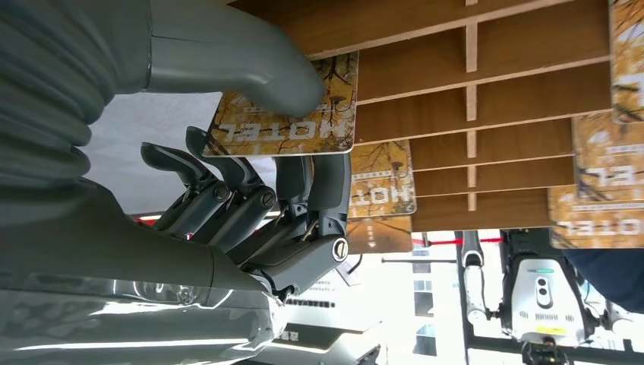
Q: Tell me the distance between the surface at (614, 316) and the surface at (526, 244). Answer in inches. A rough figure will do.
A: Looks like 16 in.
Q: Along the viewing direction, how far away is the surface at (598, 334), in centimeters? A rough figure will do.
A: Its depth is about 136 cm.
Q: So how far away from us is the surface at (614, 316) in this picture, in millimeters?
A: The depth is 1334 mm.
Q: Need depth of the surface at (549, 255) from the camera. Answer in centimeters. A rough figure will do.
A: 143 cm.
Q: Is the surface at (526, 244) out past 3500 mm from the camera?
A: Nope
